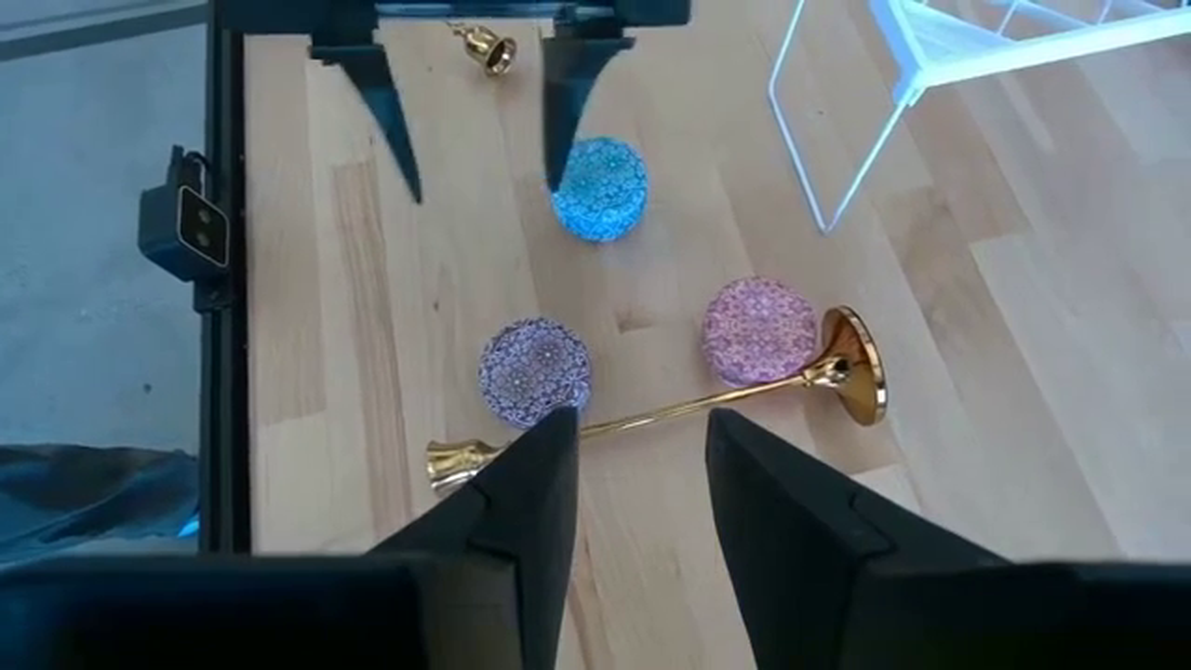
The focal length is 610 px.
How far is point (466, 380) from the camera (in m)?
0.375
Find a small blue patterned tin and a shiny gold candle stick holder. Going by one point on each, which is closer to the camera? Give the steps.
Small blue patterned tin: at (602, 196), depth: about 37.1 cm
Shiny gold candle stick holder: at (845, 371), depth: about 32.1 cm
Compare the depths: 32.1 < 37.1
Closer to the camera: shiny gold candle stick holder
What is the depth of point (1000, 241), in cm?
39.3
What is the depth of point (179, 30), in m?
1.571
